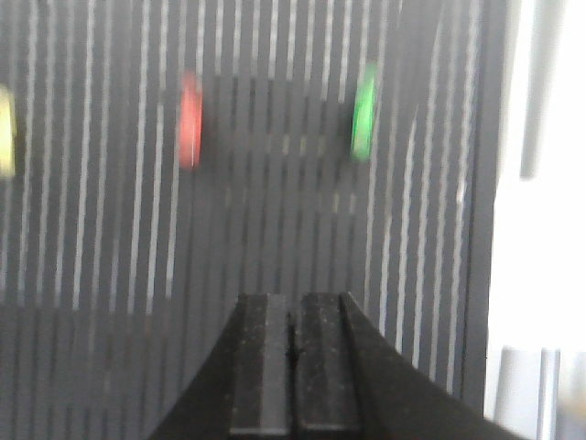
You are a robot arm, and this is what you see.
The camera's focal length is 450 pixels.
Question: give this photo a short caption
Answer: gripper facing a dark striped surface with colourful pieces

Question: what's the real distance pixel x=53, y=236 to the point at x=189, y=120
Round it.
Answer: It comes to 6in.

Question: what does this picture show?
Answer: a blurry close view of a dark grey striped surface with small red, green and yellow pieces on it, a bright white area on the right and a black gripper at the bottom.

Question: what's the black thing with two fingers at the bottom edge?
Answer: the gripper

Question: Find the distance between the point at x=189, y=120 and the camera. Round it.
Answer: Looks like 15in.

